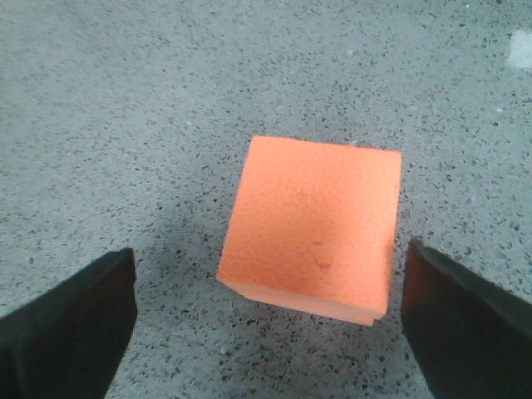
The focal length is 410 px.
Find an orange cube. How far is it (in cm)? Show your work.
Pixel: (309, 245)
Opposite edges: (233, 208), (393, 240)
Span in the image = sqrt((393 - 233)**2 + (240 - 208)**2) = 163 px
True span ~ 5.9 cm
Depth = focal length * true span / span in the image = 410 * 5.9 / 163 = 14.8 cm
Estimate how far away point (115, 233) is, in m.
0.230
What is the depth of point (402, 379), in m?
0.179
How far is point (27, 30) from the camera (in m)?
0.305
